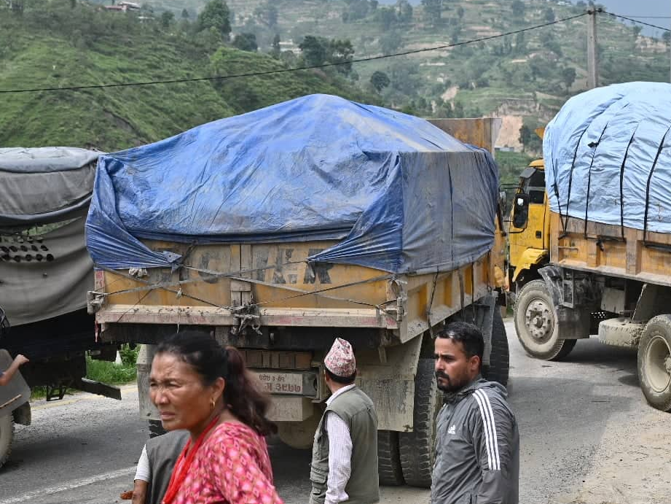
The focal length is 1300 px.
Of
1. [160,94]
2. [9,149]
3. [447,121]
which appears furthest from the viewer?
[160,94]

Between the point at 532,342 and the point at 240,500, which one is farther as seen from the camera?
the point at 532,342

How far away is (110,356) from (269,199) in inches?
116

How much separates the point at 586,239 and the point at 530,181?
8.49ft

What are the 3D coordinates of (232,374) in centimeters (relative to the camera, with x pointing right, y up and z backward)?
(-32, -38, -406)

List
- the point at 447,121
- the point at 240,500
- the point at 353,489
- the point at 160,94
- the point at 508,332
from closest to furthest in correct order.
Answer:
the point at 240,500 < the point at 353,489 < the point at 447,121 < the point at 508,332 < the point at 160,94

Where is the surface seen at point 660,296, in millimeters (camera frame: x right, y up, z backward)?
(3365, -464, -13573)

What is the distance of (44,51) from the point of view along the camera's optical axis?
2226 inches

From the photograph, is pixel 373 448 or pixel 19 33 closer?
pixel 373 448

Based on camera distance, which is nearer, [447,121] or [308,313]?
[308,313]

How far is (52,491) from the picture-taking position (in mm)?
10439

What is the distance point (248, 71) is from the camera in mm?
59922

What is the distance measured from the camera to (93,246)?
10.1m

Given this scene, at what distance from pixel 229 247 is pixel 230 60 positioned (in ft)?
171

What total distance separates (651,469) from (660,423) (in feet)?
5.54

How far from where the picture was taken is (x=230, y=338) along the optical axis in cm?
954

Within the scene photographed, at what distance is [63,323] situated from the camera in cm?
1192

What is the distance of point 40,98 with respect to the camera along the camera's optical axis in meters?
49.7

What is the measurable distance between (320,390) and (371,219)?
130cm

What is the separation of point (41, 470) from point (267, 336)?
303cm

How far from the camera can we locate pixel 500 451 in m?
5.01

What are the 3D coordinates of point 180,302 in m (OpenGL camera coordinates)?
(-1.17, -0.38, -9.75)

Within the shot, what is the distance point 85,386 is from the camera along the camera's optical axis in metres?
12.3
